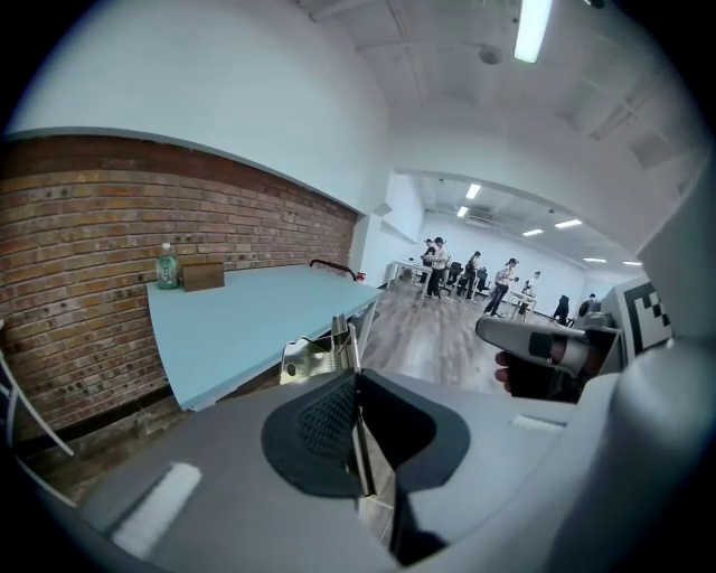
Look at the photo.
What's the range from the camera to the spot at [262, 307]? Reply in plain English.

Somewhere near 622 mm.

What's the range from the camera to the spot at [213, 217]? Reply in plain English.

Somewhere near 732 mm.

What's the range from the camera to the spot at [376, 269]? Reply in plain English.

Somewhere near 3320 mm.

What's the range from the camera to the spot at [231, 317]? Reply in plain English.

Somewhere near 500 mm.

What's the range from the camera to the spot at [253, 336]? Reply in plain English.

Somewhere near 448 mm.

